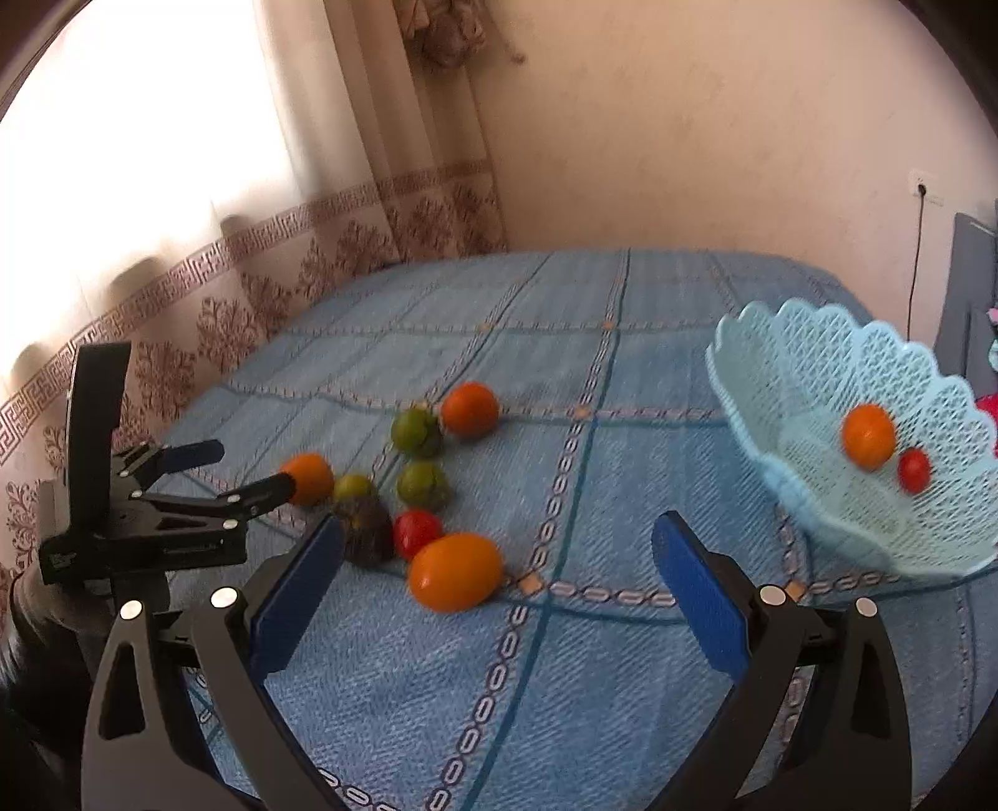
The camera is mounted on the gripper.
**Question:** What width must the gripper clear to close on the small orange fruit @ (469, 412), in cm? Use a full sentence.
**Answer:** To fit around the small orange fruit @ (469, 412), the fingers should spread 3.8 centimeters.

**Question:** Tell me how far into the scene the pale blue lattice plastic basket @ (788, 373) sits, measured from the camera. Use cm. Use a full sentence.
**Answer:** The pale blue lattice plastic basket @ (788, 373) is at a depth of 20.4 centimeters.

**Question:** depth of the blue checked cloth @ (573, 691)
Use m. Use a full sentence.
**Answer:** Looking through the camera, the blue checked cloth @ (573, 691) is about 0.122 meters away.

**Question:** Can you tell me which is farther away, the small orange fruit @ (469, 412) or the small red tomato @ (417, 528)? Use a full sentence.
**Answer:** In terms of distance to the camera, between the small orange fruit @ (469, 412) and the small red tomato @ (417, 528) the larger belongs to the small orange fruit.

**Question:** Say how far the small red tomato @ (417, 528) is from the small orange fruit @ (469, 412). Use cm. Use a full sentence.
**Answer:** The segment joining the small red tomato @ (417, 528) and the small orange fruit @ (469, 412) has a length of 8.7 centimeters.

